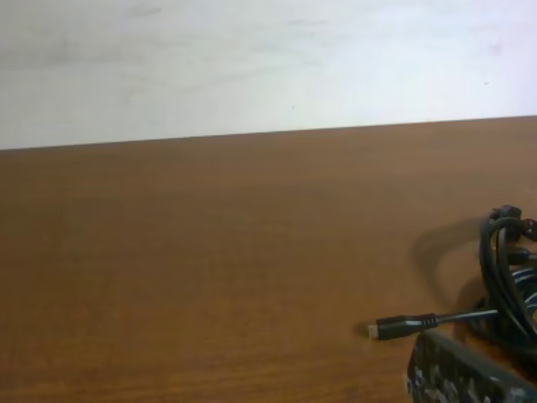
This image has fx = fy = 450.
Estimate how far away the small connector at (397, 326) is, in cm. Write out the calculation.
Physical span ≈ 4.7 cm
Endpoints: (369, 331), (437, 320)
Span in pixels = √((437 - 369)² + (331 - 320)²) = 69 px
Depth = focal length · physical span / span in pixels = 450 · 4.7 / 69 = 30.7 cm
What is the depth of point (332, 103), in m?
0.611
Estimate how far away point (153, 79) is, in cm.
58.9
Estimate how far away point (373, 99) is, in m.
0.611
